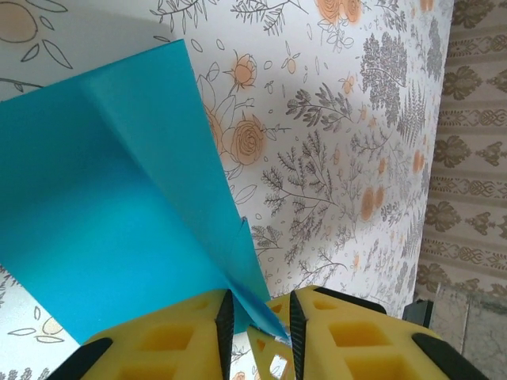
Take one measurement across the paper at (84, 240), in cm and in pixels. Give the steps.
Actual span ≈ 10.0 cm
Opposite edges: (6, 268), (229, 191)
Span in pixels = √((229 − 6)² + (268 − 191)²) = 236 px
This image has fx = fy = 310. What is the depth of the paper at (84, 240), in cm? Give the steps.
Distance from the camera = focal length × actual span ÷ span in pixels = 310 × 10.0 ÷ 236 = 13.1 cm
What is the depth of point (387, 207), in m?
0.42
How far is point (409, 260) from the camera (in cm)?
56.7
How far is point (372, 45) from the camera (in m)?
0.31
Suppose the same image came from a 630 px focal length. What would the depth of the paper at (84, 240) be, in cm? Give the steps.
Distance from the camera = focal length × actual span ÷ span in pixels = 630 × 10.0 ÷ 236 = 26.7 cm
